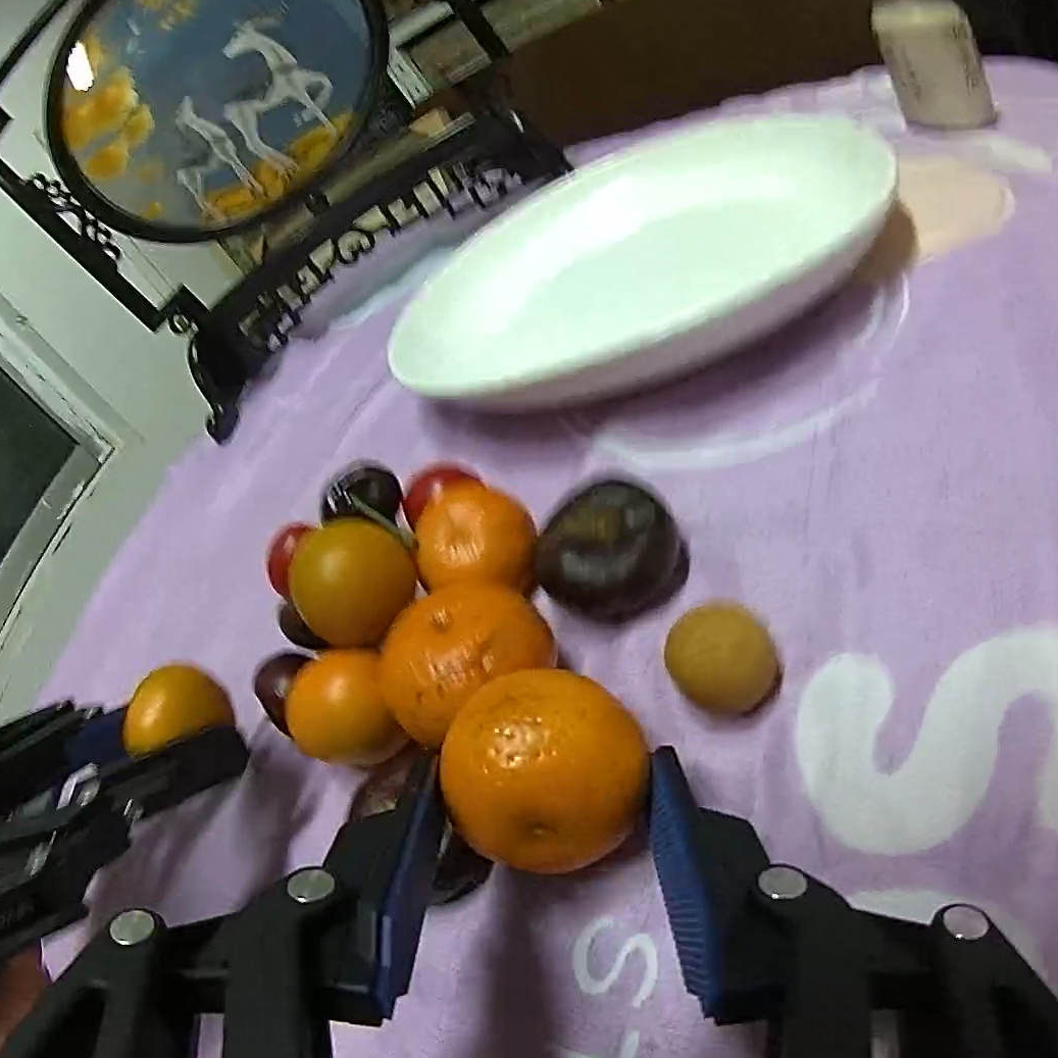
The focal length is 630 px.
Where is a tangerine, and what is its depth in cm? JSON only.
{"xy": [544, 762], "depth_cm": 10.4}
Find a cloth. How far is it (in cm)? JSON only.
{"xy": [1037, 500], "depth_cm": 11.6}
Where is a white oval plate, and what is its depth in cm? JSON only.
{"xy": [646, 265], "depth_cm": 26.9}
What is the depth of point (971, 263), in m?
0.17
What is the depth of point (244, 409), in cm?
53.0
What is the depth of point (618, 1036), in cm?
10.5
